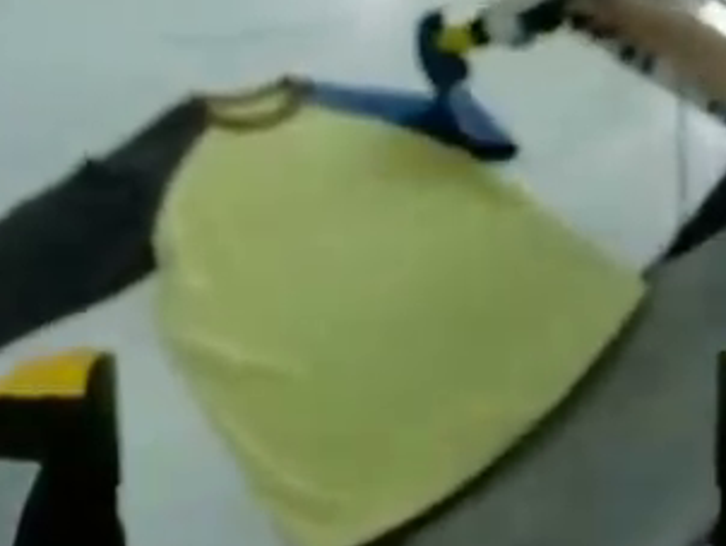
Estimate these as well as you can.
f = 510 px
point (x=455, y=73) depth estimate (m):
0.45
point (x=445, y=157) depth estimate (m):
0.52
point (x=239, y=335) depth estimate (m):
0.35
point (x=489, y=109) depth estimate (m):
0.62
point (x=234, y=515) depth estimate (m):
0.27
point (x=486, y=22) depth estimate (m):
0.38
